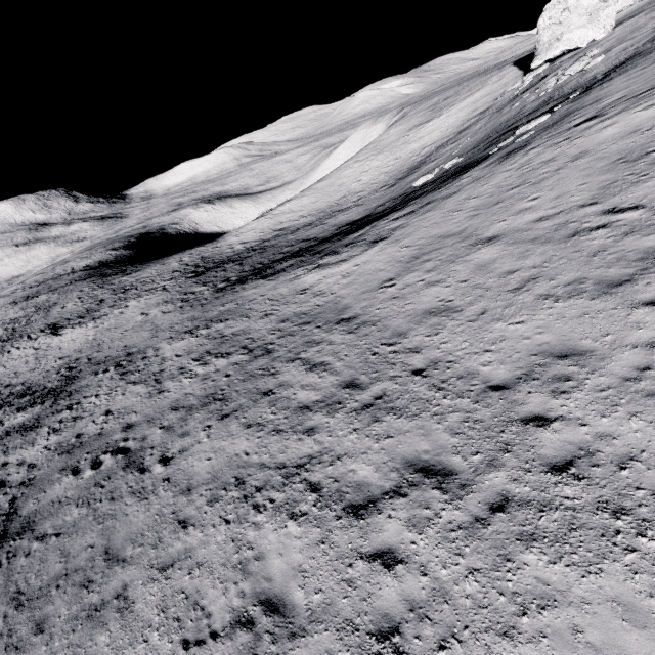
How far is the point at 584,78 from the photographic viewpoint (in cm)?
2491

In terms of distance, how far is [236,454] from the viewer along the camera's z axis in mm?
10391

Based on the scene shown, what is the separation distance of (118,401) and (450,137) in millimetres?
43553

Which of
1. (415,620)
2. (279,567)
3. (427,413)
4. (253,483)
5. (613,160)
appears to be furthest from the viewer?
(613,160)

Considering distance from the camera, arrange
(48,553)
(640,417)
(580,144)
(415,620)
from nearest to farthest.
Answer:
(415,620), (640,417), (48,553), (580,144)

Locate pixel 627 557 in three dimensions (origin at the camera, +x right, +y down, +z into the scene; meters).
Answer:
(4.36, 3.34, 4.75)

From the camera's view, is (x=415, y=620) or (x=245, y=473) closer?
(x=415, y=620)

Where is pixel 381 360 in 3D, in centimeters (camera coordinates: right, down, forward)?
(178, 110, 1084)

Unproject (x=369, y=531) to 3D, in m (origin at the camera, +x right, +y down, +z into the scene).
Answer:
(0.87, 4.20, 6.74)

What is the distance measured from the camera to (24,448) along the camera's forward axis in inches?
679

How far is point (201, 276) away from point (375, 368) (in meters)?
34.4

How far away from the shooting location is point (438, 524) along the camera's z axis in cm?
625

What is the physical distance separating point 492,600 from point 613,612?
4.94 ft

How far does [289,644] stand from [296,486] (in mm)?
3024

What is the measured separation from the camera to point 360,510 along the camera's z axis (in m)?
7.19

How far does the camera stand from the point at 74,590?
8.79 m

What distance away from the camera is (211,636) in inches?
255

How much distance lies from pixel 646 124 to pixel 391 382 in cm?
1517

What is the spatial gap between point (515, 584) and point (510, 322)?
6.31 meters

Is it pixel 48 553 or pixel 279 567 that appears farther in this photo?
pixel 48 553

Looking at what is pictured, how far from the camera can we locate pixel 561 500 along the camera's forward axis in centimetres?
563

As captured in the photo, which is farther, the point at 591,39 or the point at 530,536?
the point at 591,39

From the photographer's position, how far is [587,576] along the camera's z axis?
4797 millimetres
